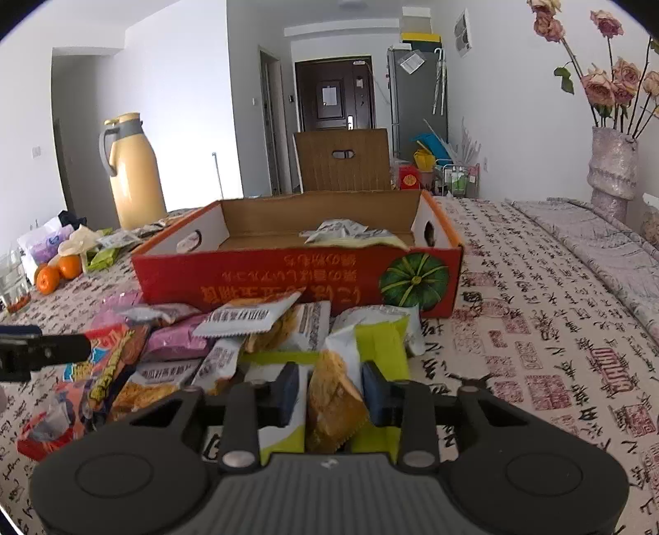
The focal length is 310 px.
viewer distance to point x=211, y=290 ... 11 in
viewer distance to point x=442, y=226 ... 11 in
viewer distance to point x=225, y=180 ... 107 in
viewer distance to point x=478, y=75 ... 57 in
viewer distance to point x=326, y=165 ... 46 in
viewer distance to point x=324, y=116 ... 164 in
